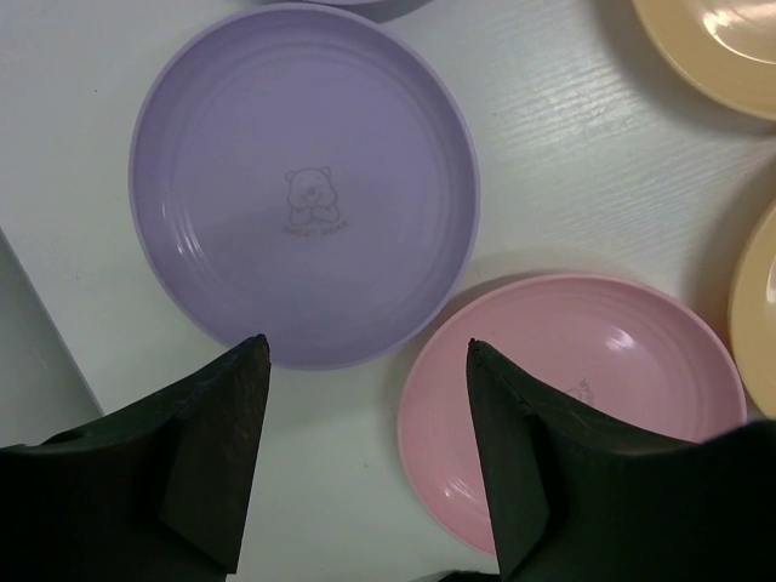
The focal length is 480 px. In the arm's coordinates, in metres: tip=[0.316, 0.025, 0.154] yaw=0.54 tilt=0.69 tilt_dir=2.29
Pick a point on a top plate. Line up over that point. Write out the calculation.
Top plate: pixel (718, 43)
Going straight down, the gripper lands at: (415, 276)
Offset right in the image ~ 0.155 m
Offset up in the image ~ 0.122 m
Image right, in the arm's axes = (cos(yaw), sin(yaw)) = (cos(0.54), sin(0.54)) = (0.858, 0.514)
Image up, in the arm's axes = (-sin(yaw), cos(yaw)) = (-0.514, 0.858)
Move = offset right * image right + offset up * image up = 0.155 * (0.858, 0.514) + 0.122 * (-0.514, 0.858) = (0.070, 0.184) m
Goal = tip + move = (0.316, 0.025) + (0.070, 0.184) = (0.386, 0.209) m
Distance to move = sqrt(0.070**2 + 0.184**2) = 0.197 m
Already lined up (within 0.02 m)? 0.197 >= 0.02, so no
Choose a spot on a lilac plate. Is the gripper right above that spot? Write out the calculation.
Lilac plate: pixel (306, 184)
Going straight down, the gripper lands at: (415, 276)
Offset right in the image ~ -0.065 m
Offset up in the image ~ 0.055 m
Image right, in the arm's axes = (cos(yaw), sin(yaw)) = (cos(0.54), sin(0.54)) = (0.858, 0.514)
Image up, in the arm's axes = (-sin(yaw), cos(yaw)) = (-0.514, 0.858)
Move = offset right * image right + offset up * image up = -0.065 * (0.858, 0.514) + 0.055 * (-0.514, 0.858) = (-0.084, 0.014) m
Goal = tip + move = (0.316, 0.025) + (-0.084, 0.014) = (0.232, 0.039) m
Distance to move = sqrt((-0.084)**2 + 0.014**2) = 0.085 m
Lined up (within 0.02 m)? 0.085 >= 0.02, so no
